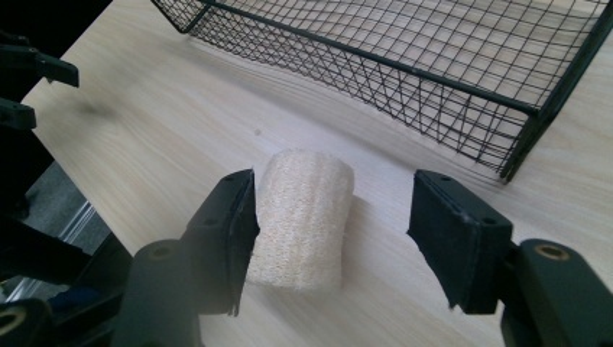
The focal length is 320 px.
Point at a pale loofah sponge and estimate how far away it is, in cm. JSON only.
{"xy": [305, 191], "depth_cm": 17.4}
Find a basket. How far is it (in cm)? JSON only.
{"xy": [469, 67], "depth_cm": 23.1}
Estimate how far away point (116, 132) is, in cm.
34.9
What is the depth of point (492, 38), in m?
0.234
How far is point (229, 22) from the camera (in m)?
0.356
